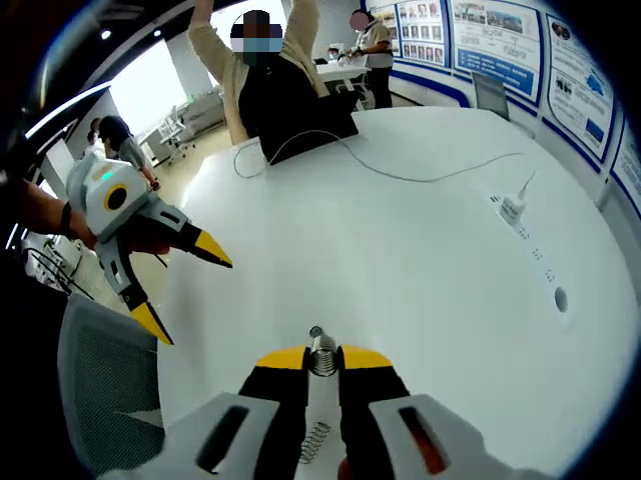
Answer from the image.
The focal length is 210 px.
The camera depth at point (267,200) is 35.1 cm.
The camera depth at point (301,256) is 27.0 cm.
The camera depth at point (422,307) is 20.5 cm.
The camera depth at point (191,340) is 21.7 cm.
The camera depth at point (286,320) is 22.2 cm.
The camera depth at point (195,400) is 16.8 cm.
Point (194,127) is at a depth of 319.4 cm.
